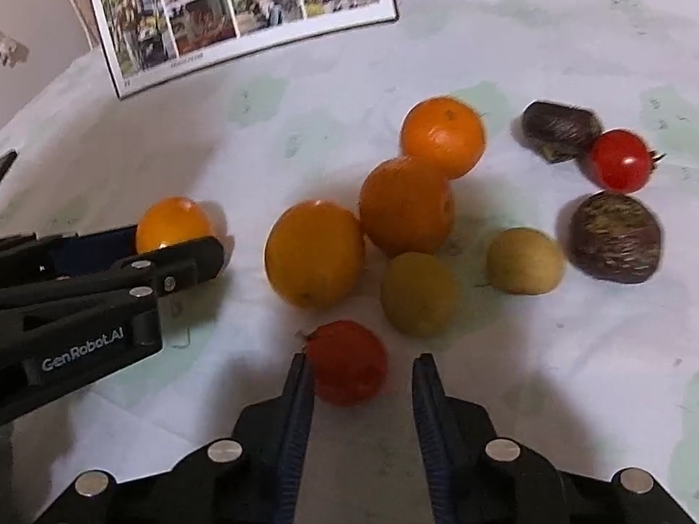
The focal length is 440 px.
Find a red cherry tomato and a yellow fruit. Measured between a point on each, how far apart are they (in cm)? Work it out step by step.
Red cherry tomato: at (349, 359), depth ≈ 13.2 cm
Yellow fruit: at (418, 290), depth ≈ 14.3 cm
Difference across the image ≈ 3.0 cm
Depth difference = 14.3 − 13.2 = 1.1 cm
Distance = √(difference across the image² + depth difference²) = √(3.0² + 1.1²) = 3.2 cm
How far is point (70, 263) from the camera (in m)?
0.17
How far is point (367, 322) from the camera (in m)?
0.16
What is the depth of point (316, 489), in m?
0.12
